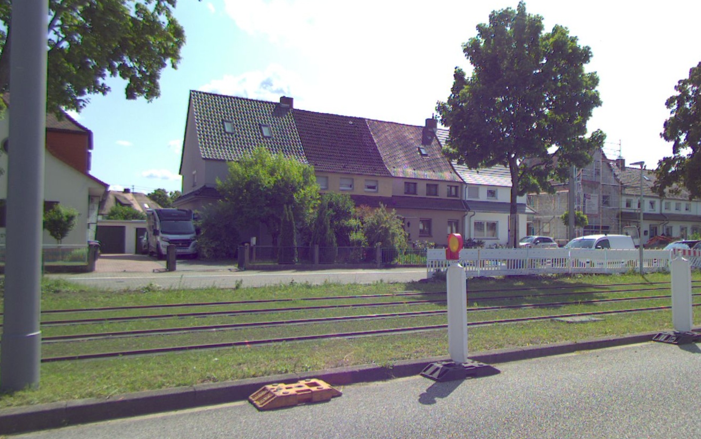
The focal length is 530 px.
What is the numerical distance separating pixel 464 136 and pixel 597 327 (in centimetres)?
1198

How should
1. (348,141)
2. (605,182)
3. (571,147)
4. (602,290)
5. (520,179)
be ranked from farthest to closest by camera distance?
(605,182) > (348,141) > (520,179) > (571,147) > (602,290)

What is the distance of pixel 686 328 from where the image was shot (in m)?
7.56

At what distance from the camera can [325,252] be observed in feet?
81.3

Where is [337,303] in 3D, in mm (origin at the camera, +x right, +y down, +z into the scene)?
(-251, 1655, 10896)

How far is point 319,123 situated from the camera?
39.1m

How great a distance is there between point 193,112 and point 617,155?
43.7 metres

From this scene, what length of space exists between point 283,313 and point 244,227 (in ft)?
78.8

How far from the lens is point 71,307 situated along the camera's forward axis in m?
10.3

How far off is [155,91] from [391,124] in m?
26.9

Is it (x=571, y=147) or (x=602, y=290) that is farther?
(x=571, y=147)

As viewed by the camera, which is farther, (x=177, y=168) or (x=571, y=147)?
(x=177, y=168)

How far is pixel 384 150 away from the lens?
39558 mm

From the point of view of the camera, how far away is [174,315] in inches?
373

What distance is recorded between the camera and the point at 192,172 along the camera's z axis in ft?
118

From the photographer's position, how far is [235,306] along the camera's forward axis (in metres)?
10.4

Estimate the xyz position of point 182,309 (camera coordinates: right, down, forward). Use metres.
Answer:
(-3.07, 1.60, 9.95)

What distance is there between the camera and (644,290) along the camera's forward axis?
14.0 metres

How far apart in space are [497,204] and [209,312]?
34683mm

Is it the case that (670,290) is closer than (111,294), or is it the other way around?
(670,290)

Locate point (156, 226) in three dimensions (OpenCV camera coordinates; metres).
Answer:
(-10.36, 0.35, 29.12)

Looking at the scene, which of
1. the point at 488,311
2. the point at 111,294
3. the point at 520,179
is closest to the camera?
the point at 488,311

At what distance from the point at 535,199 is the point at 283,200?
94.6 ft
